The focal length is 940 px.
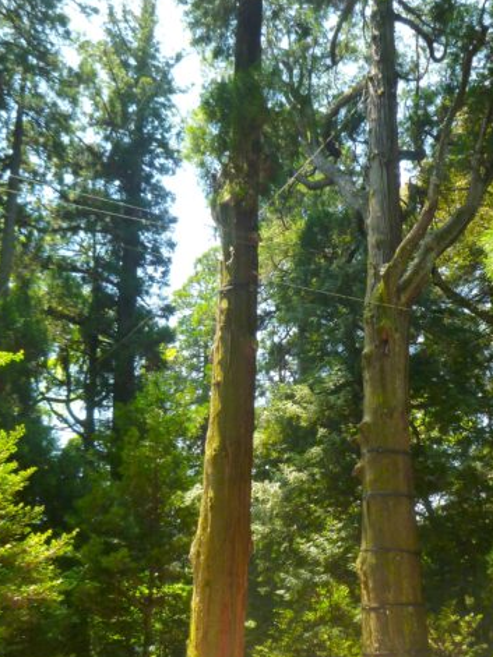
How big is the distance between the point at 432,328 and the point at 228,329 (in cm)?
991

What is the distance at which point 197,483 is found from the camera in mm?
21247

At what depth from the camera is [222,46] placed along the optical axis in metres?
16.4

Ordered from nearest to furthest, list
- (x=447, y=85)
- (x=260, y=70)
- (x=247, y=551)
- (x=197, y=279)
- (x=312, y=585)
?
(x=247, y=551) → (x=260, y=70) → (x=447, y=85) → (x=312, y=585) → (x=197, y=279)

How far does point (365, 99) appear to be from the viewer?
68.7ft

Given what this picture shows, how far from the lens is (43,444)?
22.7 m

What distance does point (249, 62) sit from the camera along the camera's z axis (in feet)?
50.1

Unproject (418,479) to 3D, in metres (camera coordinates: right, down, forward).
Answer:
(4.01, 3.52, 21.81)

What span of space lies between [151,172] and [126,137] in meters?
1.56

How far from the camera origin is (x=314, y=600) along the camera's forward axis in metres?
23.4

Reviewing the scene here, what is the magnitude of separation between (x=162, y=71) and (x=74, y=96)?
7.77m

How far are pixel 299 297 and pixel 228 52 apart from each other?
28.8 ft

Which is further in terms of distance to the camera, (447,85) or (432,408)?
(432,408)

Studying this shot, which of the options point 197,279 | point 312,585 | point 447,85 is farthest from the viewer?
point 197,279

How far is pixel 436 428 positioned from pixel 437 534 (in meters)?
3.19

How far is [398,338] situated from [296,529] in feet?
21.7

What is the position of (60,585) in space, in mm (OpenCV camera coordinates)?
(-3283, 4541, 16529)

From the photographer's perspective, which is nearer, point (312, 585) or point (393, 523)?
point (393, 523)

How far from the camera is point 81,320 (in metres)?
32.3

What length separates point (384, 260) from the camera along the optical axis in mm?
18718

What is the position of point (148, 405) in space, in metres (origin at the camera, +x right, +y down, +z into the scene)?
(-2.37, 1.86, 22.72)

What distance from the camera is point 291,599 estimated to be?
21.9m

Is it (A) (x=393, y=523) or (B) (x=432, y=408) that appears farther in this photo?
(B) (x=432, y=408)
